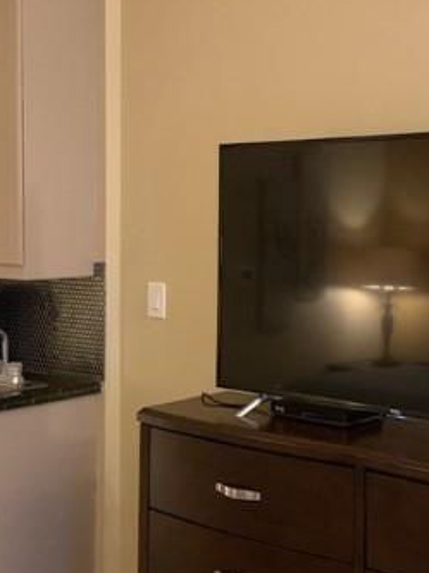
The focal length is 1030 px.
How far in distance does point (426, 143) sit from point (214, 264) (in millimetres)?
1028

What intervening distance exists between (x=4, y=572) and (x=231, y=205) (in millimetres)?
1449

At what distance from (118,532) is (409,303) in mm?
1629

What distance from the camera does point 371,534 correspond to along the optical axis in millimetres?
2412

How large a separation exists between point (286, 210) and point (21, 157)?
996 millimetres

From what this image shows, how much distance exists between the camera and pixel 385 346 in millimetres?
2594

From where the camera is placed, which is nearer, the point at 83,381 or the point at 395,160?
the point at 395,160

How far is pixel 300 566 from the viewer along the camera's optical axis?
8.39 ft

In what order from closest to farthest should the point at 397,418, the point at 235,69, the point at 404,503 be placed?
the point at 404,503 → the point at 397,418 → the point at 235,69

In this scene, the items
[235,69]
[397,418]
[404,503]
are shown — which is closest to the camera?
[404,503]

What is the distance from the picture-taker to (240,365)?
2942 mm

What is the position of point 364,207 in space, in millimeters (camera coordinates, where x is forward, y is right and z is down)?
(2620, 385, -203)

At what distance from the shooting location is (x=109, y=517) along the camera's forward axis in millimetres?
3674

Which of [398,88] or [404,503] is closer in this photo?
[404,503]

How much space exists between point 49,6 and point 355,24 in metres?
1.05

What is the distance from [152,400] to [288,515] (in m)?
1.08

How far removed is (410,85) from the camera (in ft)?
9.36

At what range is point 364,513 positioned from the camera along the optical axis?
2.42m

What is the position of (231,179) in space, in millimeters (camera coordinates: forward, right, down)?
(2945, 50, -307)

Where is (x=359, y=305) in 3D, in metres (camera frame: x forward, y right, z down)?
(2.64, 0.37, 0.05)

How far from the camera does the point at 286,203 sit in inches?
111

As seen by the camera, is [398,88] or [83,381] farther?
[83,381]

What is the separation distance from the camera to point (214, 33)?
3.33 metres
